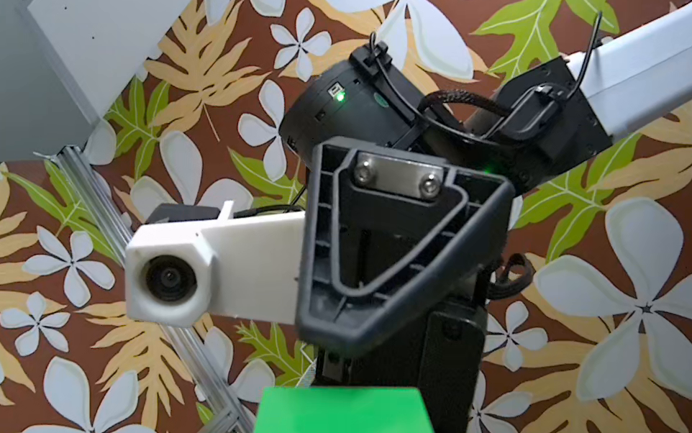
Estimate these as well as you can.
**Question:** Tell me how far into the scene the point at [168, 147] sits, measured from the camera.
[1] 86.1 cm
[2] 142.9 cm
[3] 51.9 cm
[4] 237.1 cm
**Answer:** 1

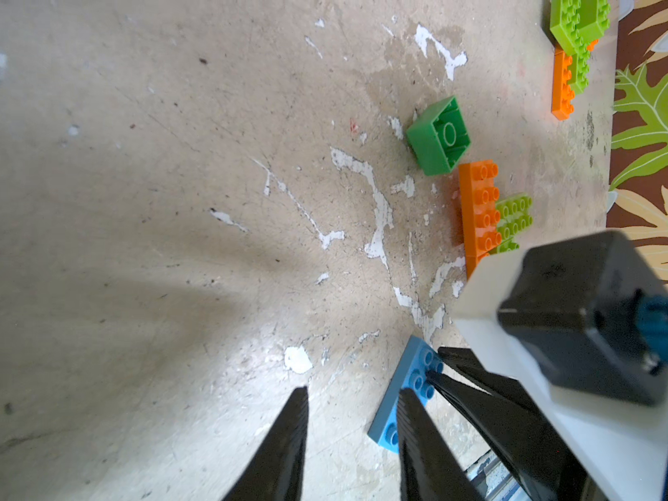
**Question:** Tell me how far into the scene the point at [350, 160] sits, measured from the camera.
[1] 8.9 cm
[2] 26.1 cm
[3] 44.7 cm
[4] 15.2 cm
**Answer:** 4

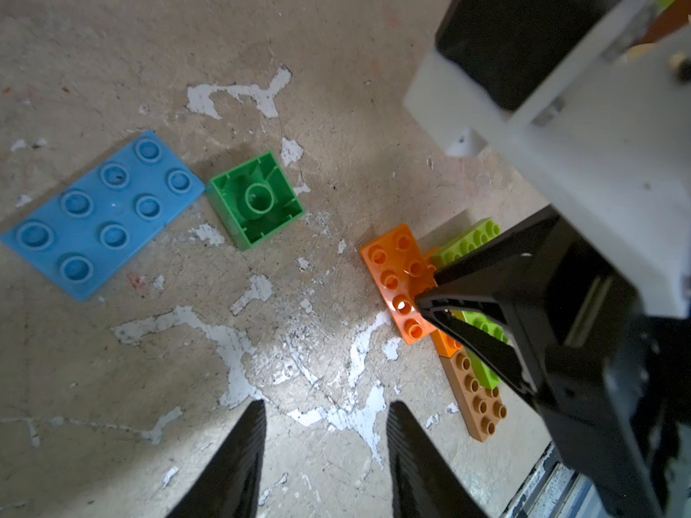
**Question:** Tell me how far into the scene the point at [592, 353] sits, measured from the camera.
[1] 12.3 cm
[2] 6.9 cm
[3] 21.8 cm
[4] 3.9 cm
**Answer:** 2

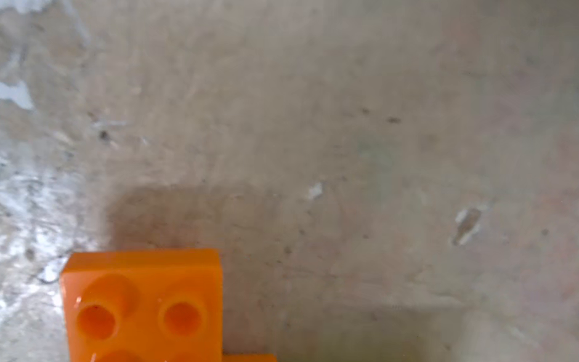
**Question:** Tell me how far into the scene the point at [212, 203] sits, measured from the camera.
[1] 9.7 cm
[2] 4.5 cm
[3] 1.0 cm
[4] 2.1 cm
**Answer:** 1

